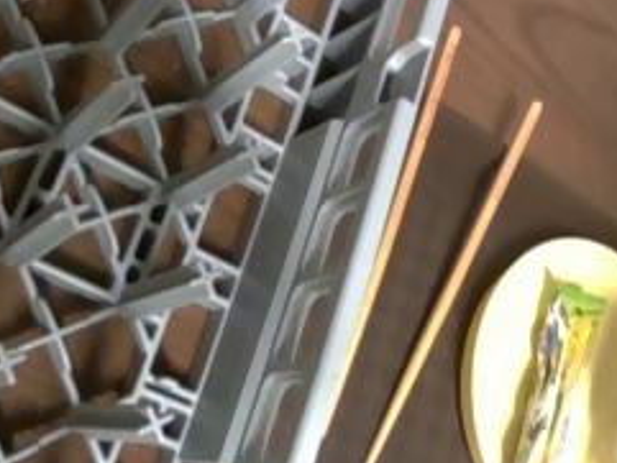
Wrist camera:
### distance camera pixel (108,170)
Approx. 36.4 cm.

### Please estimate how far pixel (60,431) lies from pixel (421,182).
Approx. 24.2 cm.

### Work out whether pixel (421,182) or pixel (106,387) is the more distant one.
Pixel (421,182).

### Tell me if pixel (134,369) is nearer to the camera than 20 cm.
Nope.

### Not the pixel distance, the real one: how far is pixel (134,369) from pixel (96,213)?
Approx. 6.9 cm.

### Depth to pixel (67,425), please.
Approx. 33.1 cm.

